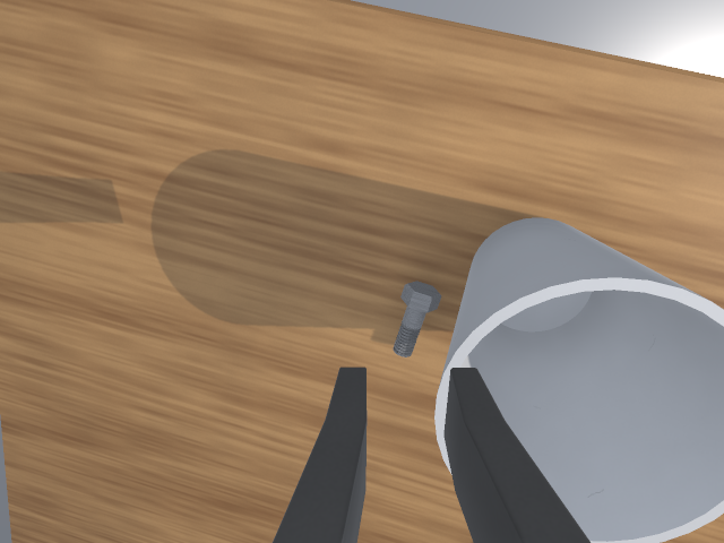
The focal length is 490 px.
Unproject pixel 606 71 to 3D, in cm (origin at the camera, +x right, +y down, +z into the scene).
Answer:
(9.6, -7.9, 19.2)

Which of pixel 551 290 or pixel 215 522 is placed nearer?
pixel 551 290

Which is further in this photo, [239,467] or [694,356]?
[239,467]

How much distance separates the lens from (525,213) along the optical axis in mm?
216

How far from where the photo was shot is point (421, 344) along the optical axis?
0.809 feet

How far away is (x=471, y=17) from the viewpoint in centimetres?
81.5

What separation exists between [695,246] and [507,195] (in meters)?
0.082

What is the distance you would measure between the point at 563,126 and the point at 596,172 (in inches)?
0.95

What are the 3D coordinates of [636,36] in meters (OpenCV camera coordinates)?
(0.441, -0.377, 0.783)

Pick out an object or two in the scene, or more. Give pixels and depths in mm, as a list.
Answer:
- bolt (414, 316): 228 mm
- cup (598, 378): 187 mm

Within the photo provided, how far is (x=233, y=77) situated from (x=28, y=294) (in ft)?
0.584

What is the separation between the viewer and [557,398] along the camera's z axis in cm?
18.8

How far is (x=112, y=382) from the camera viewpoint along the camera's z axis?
11.46 inches

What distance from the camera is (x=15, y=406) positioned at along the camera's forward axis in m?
0.312

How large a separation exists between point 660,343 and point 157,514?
315mm

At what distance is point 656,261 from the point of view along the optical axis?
0.698ft

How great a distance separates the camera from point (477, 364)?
187 mm

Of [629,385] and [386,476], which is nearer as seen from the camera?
[629,385]
